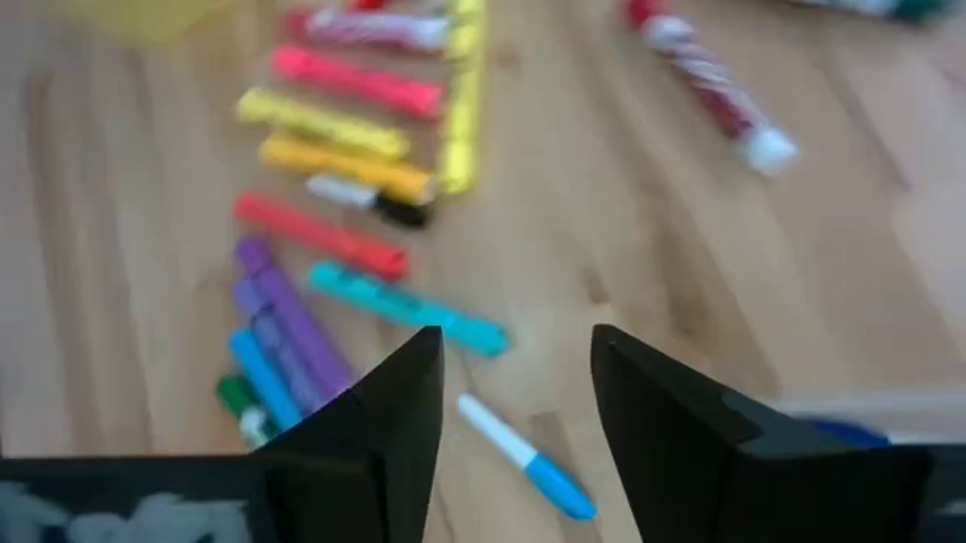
Is the blue-tipped marker at (529,454) leftward or rightward of the gripper? Answer in JSON.
=> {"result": "right"}
What's the remaining forward stroke to the blue-tipped marker at (529,454)? Report lengths in cm. Answer in JSON.
=> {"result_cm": 10.4}
Seen from my wrist camera, is the blue-tipped marker at (529,454) above or below my line, and how far? Report lengths in cm. Answer in JSON. Use signs: + is up.
=> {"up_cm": -12.0}
